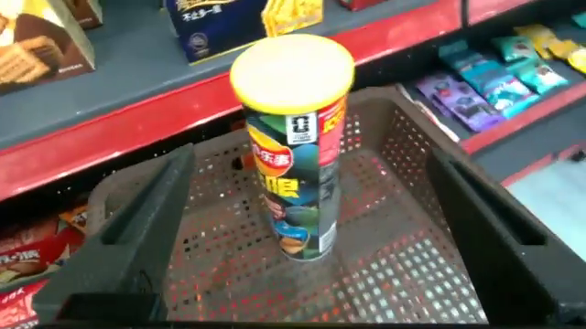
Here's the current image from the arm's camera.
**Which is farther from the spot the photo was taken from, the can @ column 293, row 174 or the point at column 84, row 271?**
The can @ column 293, row 174

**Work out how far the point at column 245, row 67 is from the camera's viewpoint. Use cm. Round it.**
18 centimeters

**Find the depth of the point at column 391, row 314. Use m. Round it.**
0.31 meters

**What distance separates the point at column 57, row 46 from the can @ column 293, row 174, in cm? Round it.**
28 centimeters

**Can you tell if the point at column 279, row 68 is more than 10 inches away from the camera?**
No

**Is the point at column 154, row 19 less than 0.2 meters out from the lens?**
No

